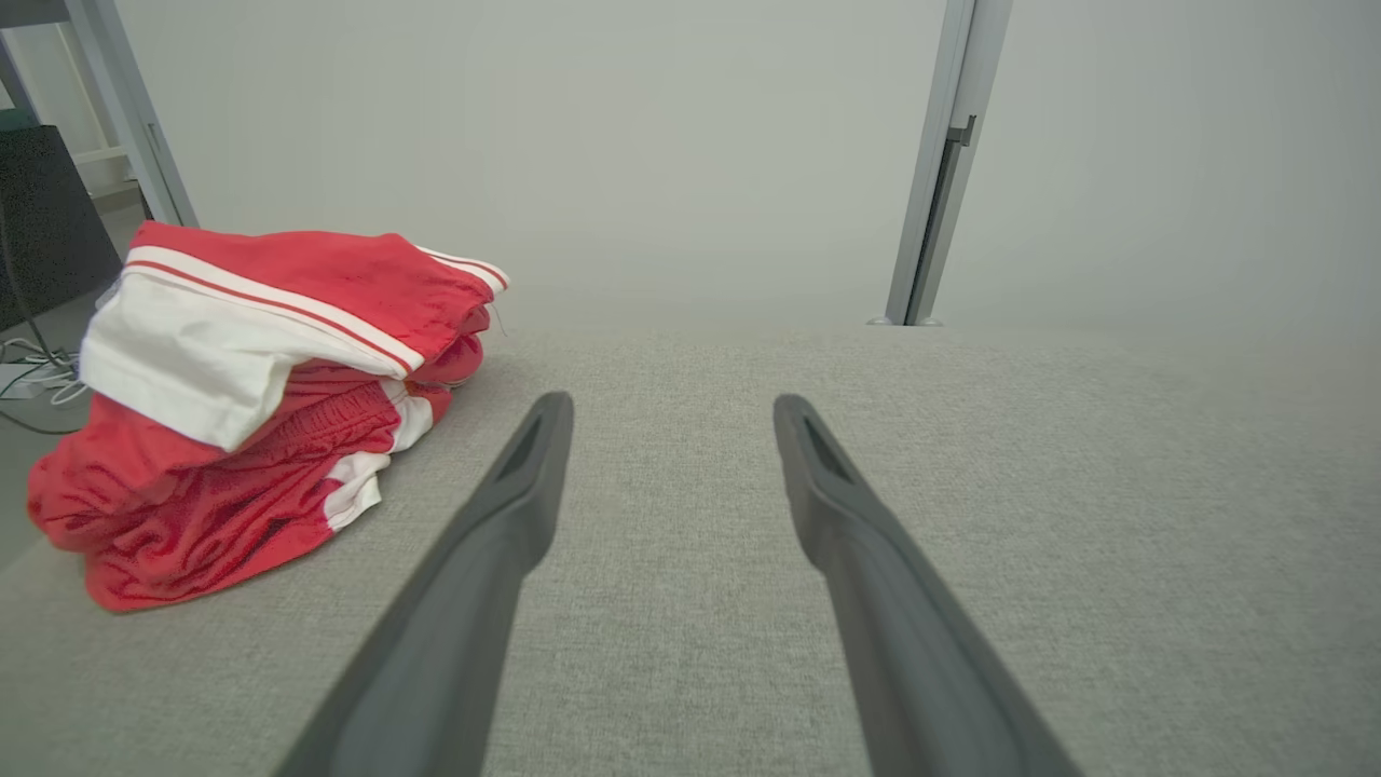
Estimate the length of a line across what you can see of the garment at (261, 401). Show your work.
Physical size ≈ 18.9 cm
Endpoints: (183, 601), (328, 234)
Apparent size = √((328 - 183)² + (601 - 234)²) = 395 px
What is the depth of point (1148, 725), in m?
0.170
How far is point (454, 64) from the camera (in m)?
0.614
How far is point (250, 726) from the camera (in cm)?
17.6
